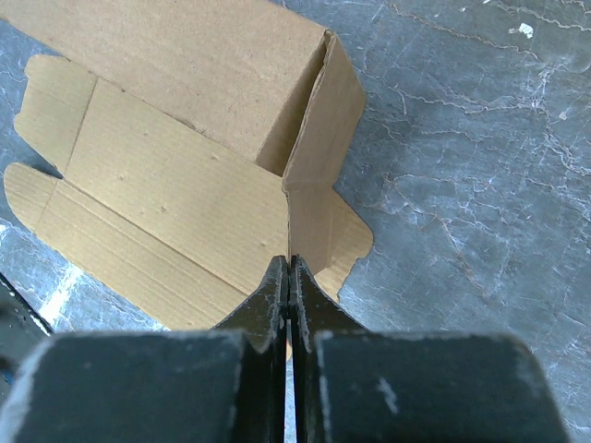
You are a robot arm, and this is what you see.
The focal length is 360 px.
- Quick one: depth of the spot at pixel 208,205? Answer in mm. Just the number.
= 225
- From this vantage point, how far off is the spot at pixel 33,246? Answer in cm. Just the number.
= 28.1
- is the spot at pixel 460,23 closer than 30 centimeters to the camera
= yep
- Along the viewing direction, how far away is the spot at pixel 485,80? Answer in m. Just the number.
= 0.182
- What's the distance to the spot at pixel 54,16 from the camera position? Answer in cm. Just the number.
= 13.5
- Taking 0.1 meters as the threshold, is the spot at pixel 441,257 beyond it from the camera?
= yep
